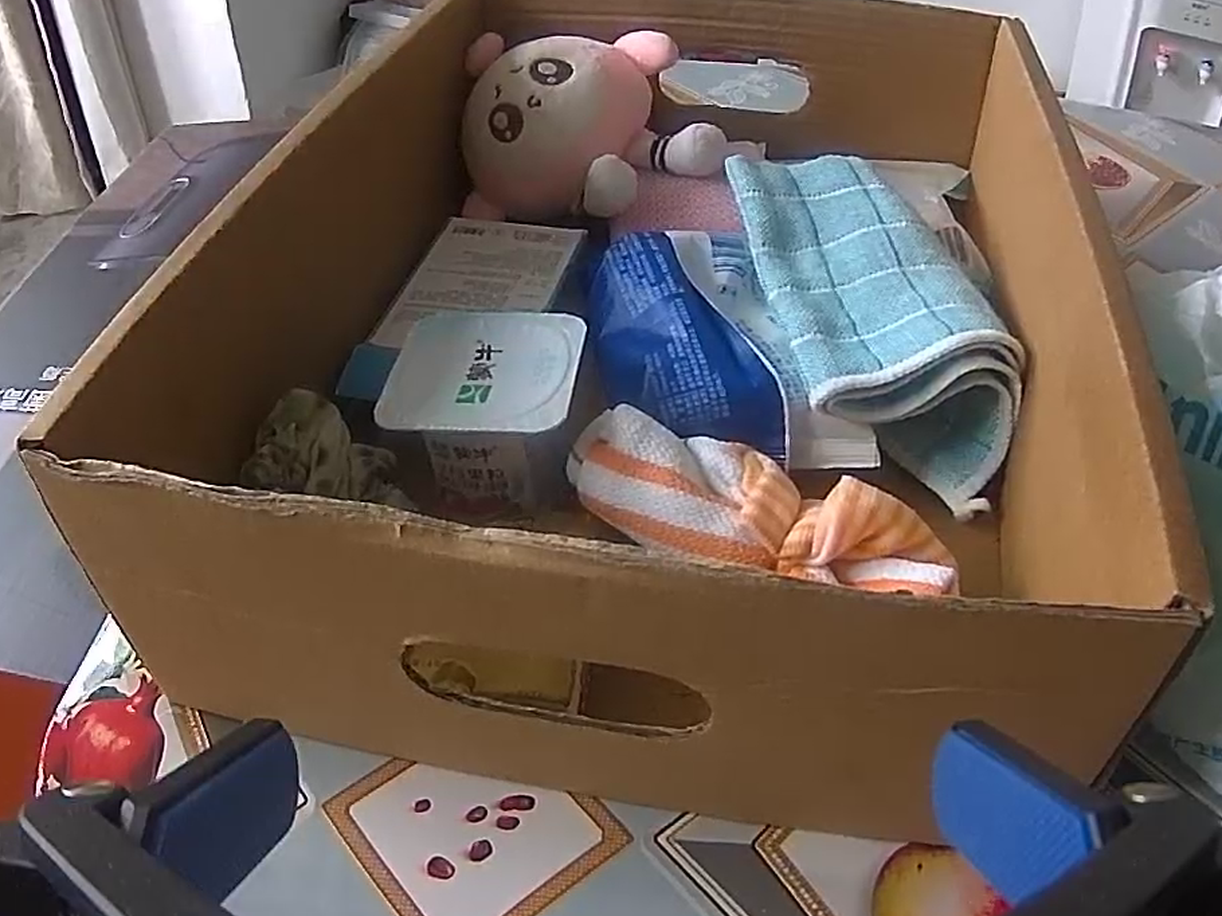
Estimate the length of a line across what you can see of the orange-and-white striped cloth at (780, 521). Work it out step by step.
Real size ≈ 12.4 cm
Edges: (570, 453), (956, 579)
Apparent size = √((956 − 570)² + (579 − 453)²) = 406 px
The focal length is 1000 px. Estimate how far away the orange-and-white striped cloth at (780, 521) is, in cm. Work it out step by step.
Distance from the camera = focal length × real size / apparent size = 1000 × 12.4 / 406 = 30.5 cm
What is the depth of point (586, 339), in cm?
32.7
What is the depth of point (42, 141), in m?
1.485
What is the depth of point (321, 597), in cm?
23.1
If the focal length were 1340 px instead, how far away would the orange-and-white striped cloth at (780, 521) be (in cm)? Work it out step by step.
Distance from the camera = focal length × real size / apparent size = 1340 × 12.4 / 406 = 40.9 cm
